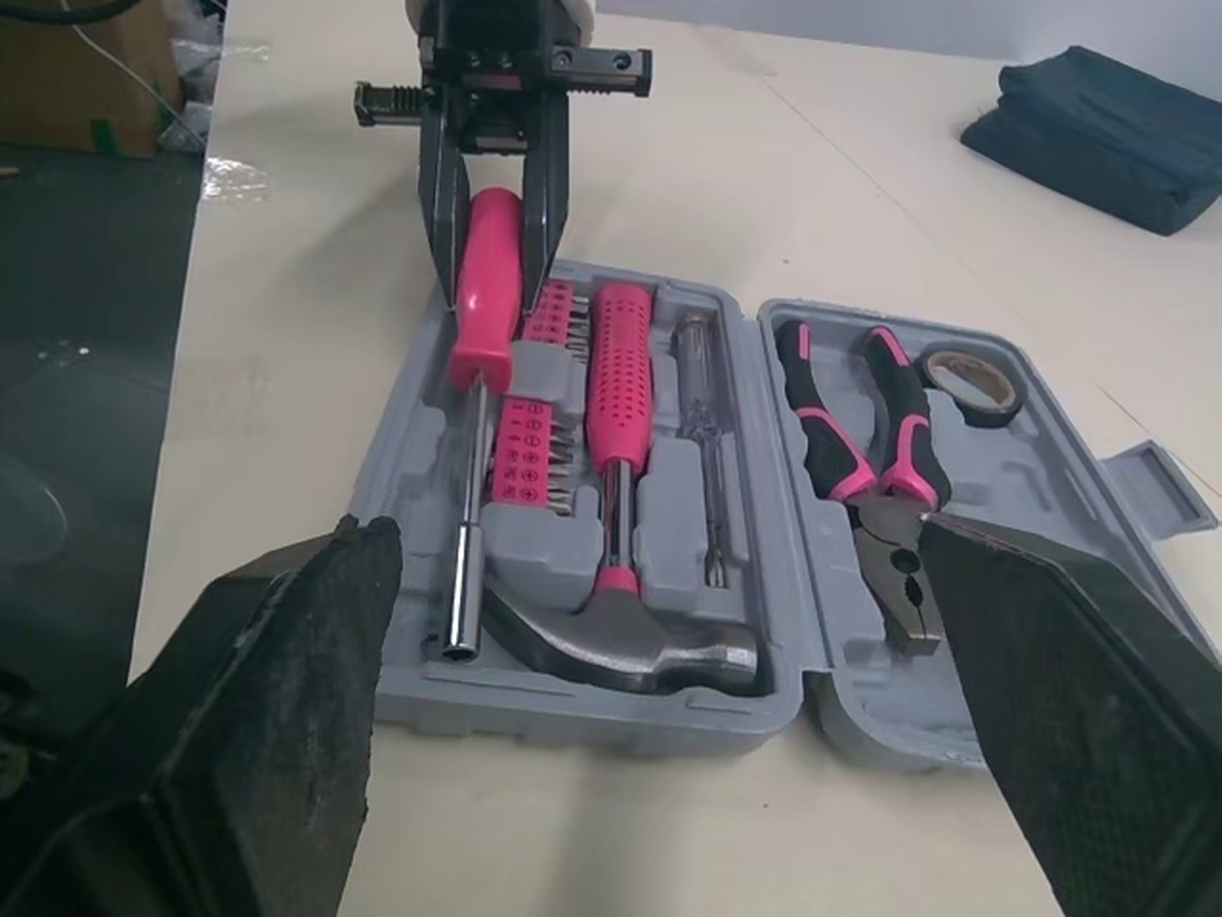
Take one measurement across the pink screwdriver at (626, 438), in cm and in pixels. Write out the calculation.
Actual span ~ 2.0 cm
Edges: (588, 437), (651, 440)
Span in the image = sqrt((651 - 588)**2 + (440 - 437)**2) = 63 px
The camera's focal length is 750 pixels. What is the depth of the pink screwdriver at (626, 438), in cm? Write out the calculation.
Depth = focal length * actual span / span in the image = 750 * 2.0 / 63 = 23.8 cm
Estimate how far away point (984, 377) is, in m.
0.30
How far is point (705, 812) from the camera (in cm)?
17.8
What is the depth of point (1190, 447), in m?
0.33
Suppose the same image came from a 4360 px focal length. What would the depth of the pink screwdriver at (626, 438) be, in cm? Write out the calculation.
Depth = focal length * actual span / span in the image = 4360 * 2.0 / 63 = 138.4 cm
